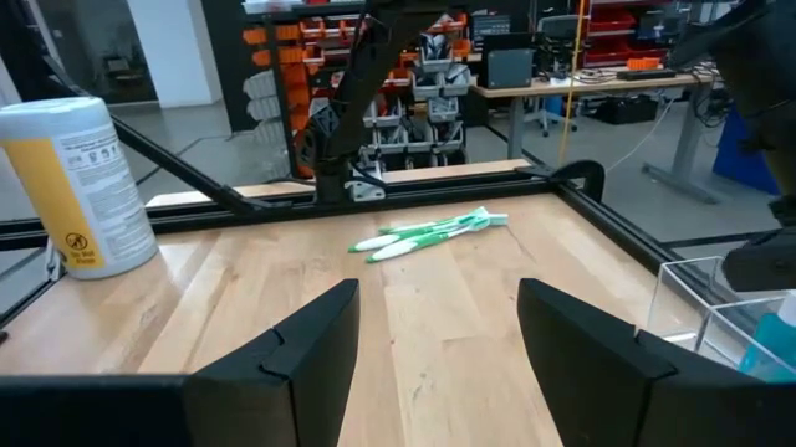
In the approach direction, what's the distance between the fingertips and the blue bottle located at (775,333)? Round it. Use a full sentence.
Looking down the gripper's axis, the fingertips are behind the blue bottle located at (775,333) by 4 in.
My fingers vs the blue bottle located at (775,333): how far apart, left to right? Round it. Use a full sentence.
The TCP must translate sideways to align with the blue bottle located at (775,333), by 9 in right.
